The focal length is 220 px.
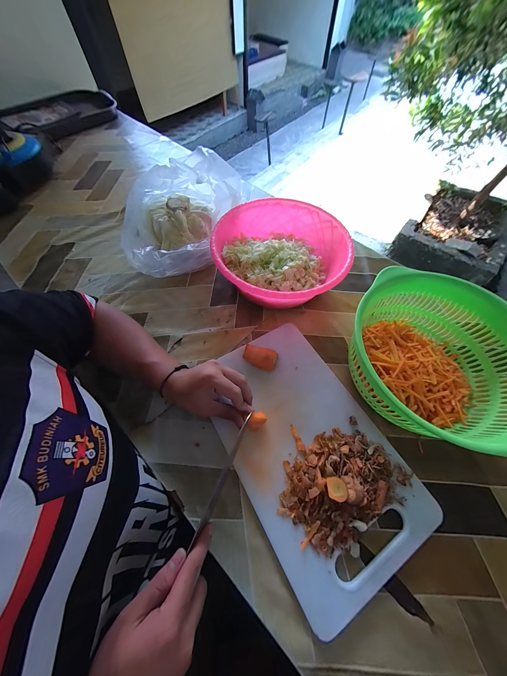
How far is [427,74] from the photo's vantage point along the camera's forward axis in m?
1.077

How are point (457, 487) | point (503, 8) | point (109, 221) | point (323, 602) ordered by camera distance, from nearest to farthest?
1. point (323, 602)
2. point (457, 487)
3. point (109, 221)
4. point (503, 8)

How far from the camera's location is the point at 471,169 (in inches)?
63.85

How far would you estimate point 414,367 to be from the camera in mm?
314

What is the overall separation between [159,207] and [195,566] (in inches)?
21.29

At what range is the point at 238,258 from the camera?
1.289 feet

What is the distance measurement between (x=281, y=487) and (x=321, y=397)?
0.133 metres

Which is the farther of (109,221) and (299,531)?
(109,221)

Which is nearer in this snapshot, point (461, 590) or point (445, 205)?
point (461, 590)

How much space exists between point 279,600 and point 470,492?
273 millimetres

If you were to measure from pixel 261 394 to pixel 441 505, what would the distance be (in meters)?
0.267

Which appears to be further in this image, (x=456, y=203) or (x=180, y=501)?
(x=456, y=203)

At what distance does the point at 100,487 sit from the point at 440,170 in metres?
2.587

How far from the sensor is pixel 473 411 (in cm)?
29.0

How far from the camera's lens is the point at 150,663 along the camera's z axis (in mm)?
165

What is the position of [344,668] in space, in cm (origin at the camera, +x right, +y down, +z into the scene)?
(9.0, 32.8, 21.6)

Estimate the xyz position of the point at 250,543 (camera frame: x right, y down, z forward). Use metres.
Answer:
(-0.004, 0.244, 0.257)

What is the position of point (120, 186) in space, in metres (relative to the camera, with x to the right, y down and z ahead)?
(-0.349, -0.396, 0.567)

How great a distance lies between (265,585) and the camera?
24.1cm

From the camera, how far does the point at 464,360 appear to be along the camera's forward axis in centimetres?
32.8

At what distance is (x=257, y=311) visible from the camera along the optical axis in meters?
0.414

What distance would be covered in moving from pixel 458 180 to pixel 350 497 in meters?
2.462

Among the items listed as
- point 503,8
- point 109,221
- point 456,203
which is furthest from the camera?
point 456,203
